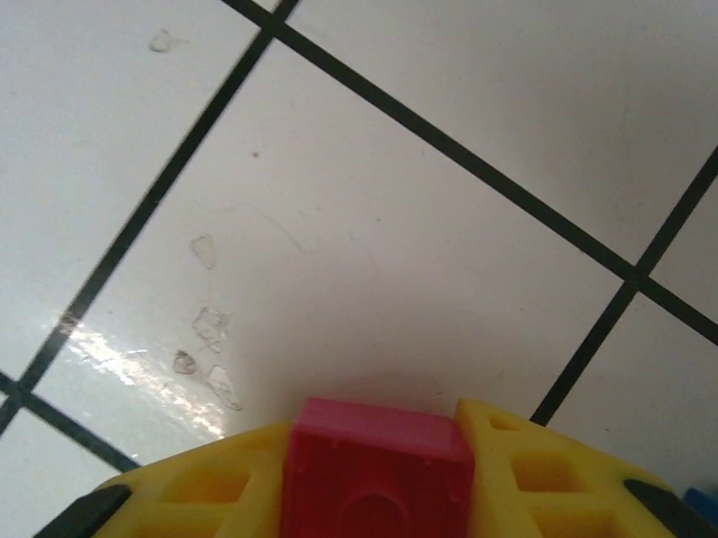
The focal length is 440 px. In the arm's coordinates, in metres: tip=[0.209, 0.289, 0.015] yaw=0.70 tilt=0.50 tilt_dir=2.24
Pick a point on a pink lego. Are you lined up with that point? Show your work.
Pink lego: pixel (376, 465)
Where the gripper would land: (368, 437)
Error right in the image ≈ 0.001 m
Error up in the image ≈ 0.001 m
Image right, in the arm's axes = (cos(yaw), sin(yaw)) = (cos(0.70), sin(0.70)) = (0.765, 0.644)
Image up, in the arm's axes = (-sin(yaw), cos(yaw)) = (-0.644, 0.765)
Move = error right × image right + error up × image up = 0.001 × (0.765, 0.644) + 0.001 × (-0.644, 0.765) = (0.000, 0.001) m
Target = tip + move = (0.209, 0.289) + (0.000, 0.001) = (0.209, 0.290) m
Distance to move = √(0.000² + 0.001²) = 0.001 m
Lined up (within 0.02 m)? 0.001 < 0.02, so yes
